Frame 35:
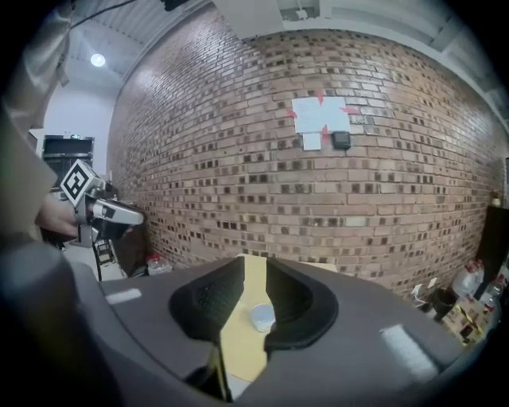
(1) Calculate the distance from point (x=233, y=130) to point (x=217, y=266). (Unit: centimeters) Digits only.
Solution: 79.3
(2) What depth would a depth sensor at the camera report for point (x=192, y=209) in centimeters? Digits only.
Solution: 90.1
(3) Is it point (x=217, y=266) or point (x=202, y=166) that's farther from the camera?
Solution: point (x=202, y=166)
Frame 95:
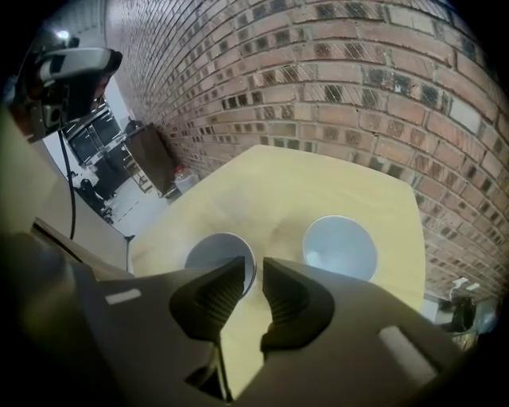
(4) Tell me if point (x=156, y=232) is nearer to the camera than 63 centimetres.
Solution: yep
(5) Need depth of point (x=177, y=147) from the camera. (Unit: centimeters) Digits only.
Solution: 122.6
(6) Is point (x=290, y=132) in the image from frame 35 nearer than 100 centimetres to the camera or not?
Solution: yep
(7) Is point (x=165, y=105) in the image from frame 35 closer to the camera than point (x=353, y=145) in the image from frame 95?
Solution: nope
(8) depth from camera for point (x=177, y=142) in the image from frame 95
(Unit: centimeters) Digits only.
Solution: 114.3
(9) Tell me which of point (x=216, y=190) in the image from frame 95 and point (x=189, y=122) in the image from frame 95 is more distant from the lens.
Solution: point (x=189, y=122) in the image from frame 95
